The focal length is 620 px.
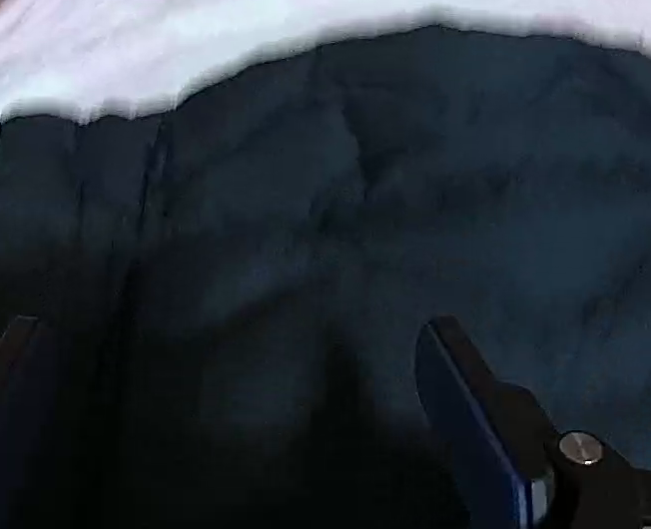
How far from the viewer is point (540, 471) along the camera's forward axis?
0.08 meters

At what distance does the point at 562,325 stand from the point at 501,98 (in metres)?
0.09

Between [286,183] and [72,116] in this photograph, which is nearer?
[286,183]

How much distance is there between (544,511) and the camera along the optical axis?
0.244 ft

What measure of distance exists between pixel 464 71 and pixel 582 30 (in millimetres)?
241

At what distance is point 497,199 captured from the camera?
0.20m

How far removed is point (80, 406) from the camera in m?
0.17

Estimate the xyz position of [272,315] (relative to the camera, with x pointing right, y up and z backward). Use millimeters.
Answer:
(-16, -15, -182)

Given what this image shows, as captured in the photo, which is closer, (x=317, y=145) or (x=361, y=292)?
(x=361, y=292)

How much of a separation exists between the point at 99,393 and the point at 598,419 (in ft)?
0.47

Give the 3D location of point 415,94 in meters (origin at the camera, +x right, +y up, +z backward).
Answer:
(0.035, 0.063, -0.223)

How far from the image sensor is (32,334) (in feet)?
0.32

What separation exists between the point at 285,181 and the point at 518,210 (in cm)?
8.2

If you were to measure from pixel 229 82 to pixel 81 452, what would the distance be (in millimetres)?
163

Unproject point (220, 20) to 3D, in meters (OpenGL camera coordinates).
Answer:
(-0.073, 0.174, -0.410)

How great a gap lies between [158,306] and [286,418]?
0.06 metres

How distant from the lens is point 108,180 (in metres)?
0.23

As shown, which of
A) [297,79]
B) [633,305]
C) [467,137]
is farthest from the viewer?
[297,79]

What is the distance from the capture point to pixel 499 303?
0.580ft

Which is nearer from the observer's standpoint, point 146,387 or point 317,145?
point 146,387

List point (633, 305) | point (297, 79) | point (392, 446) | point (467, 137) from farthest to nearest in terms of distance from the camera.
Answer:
point (297, 79) → point (467, 137) → point (633, 305) → point (392, 446)

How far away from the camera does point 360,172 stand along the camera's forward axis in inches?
8.30

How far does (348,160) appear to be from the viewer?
0.704ft
